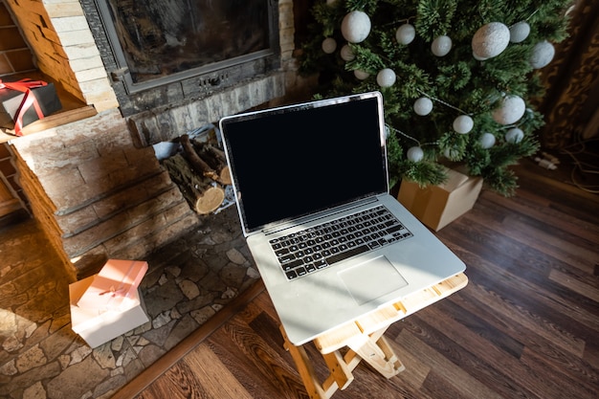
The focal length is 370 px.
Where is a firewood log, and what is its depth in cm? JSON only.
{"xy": [194, 186], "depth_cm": 121.9}
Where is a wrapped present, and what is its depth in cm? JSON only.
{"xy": [105, 320], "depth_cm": 93.2}
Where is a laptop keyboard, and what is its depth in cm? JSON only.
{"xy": [336, 240], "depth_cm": 74.0}
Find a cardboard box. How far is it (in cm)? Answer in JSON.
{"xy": [440, 199], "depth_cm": 122.3}
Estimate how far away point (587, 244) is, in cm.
126.2
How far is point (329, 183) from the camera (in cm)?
77.8
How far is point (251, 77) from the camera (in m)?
1.276
